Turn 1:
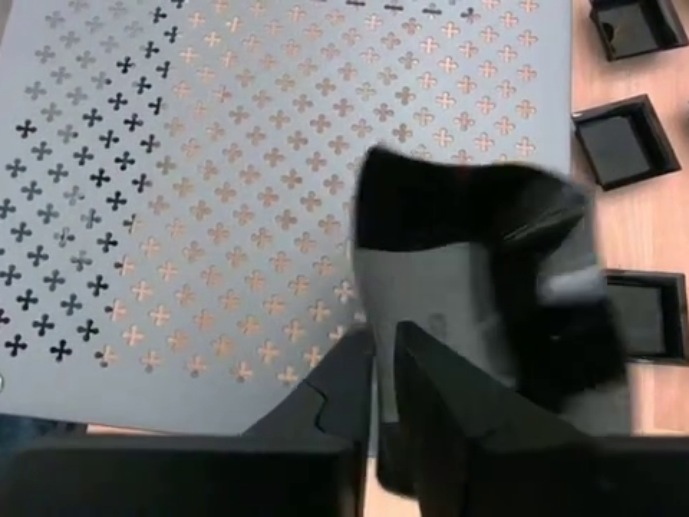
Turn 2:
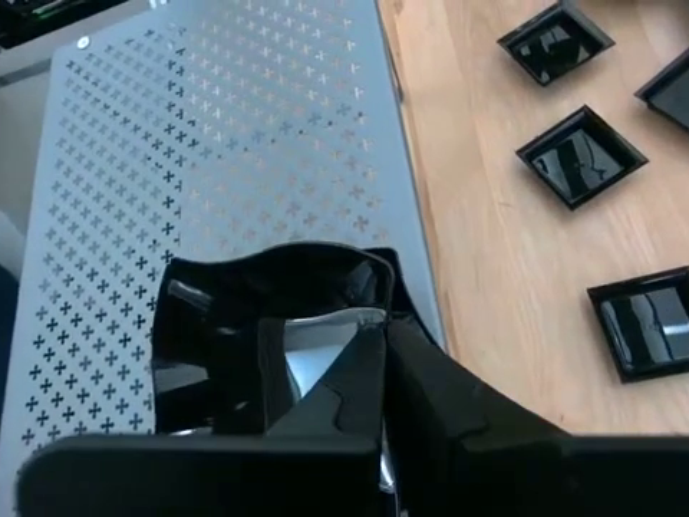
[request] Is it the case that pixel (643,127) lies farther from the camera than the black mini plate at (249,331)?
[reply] Yes
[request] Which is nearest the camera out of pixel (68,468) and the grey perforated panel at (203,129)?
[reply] Pixel (68,468), it seems.
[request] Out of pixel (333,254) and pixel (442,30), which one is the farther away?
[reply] Pixel (442,30) is further.
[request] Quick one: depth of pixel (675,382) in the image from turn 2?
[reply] Around 291 mm.
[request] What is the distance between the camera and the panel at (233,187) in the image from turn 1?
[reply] Around 175 mm.
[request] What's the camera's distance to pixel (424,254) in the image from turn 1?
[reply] Looks like 135 mm.
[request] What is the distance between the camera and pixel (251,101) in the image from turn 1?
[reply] Roughly 183 mm.
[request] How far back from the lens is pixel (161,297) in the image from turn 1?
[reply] The depth is 166 mm.
